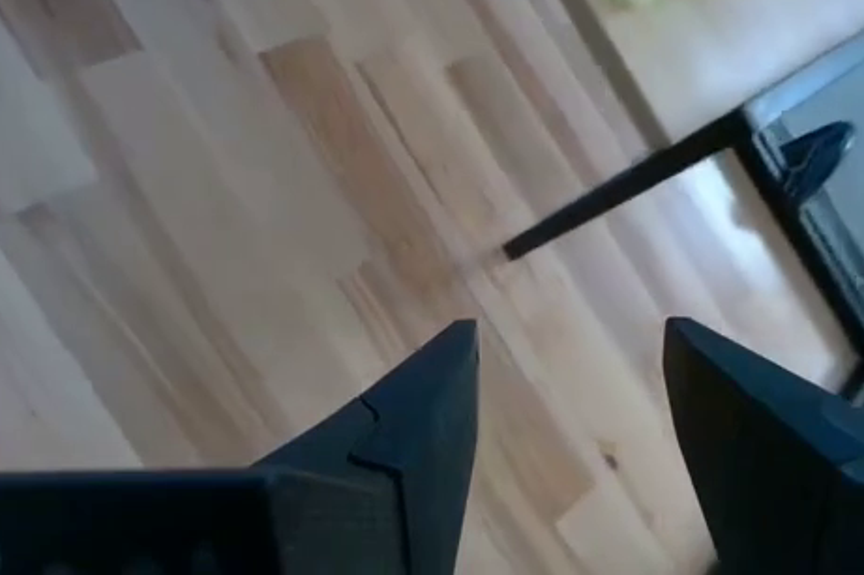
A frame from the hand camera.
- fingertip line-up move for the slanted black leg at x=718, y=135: right 5.2 centimetres; up 1.9 centimetres
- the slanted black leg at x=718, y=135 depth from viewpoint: 19.5 centimetres
